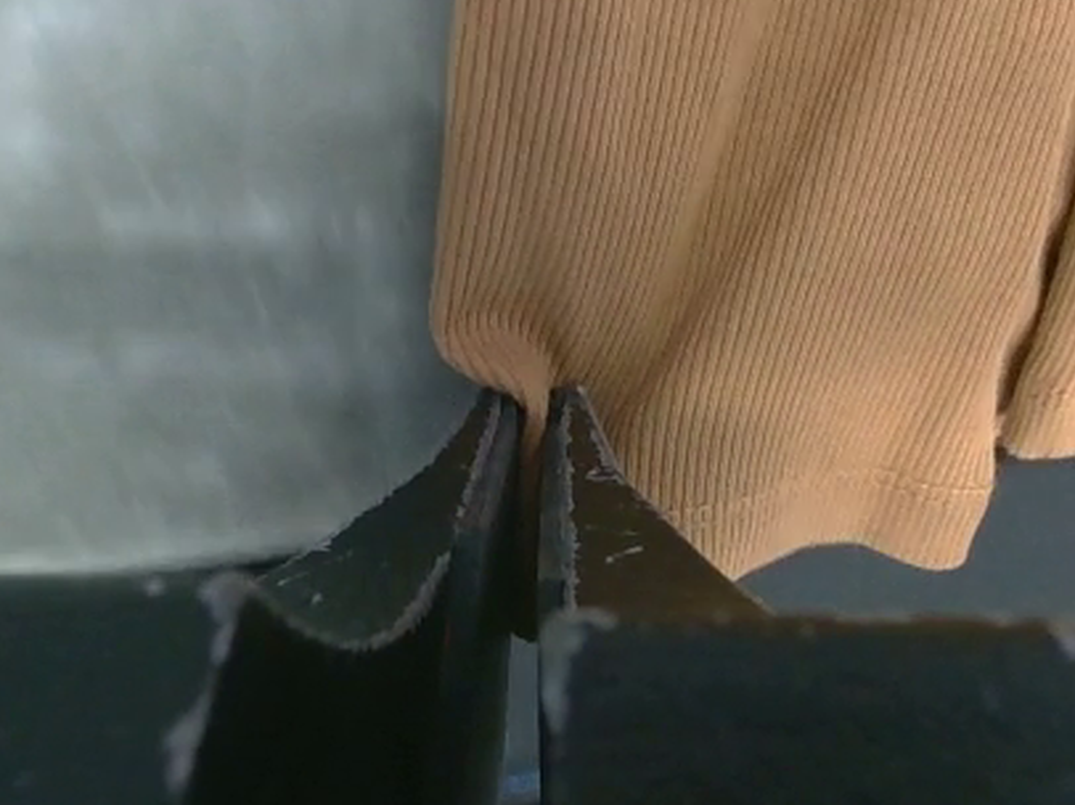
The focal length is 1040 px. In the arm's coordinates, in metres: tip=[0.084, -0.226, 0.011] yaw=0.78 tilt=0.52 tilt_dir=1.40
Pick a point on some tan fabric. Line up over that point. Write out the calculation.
Tan fabric: at (943, 6)
Going straight down, the gripper lands at: (527, 392)
Gap right in the image ≈ 0.063 m
Gap up in the image ≈ 0.051 m
Image right, in the arm's axes = (cos(yaw), sin(yaw)) = (cos(0.78), sin(0.78)) = (0.711, 0.703)
Image up, in the arm's axes = (-sin(yaw), cos(yaw)) = (-0.703, 0.711)
Move = gap right * image right + gap up * image up = 0.063 * (0.711, 0.703) + 0.051 * (-0.703, 0.711) = (0.009, 0.081) m
Target = tip + move = (0.084, -0.226) + (0.009, 0.081) = (0.093, -0.145) m
Distance to move = sqrt(0.009^2 + 0.081^2) = 0.081 m
Lined up before the move (within 0.02 m)? 0.081 >= 0.02, so no
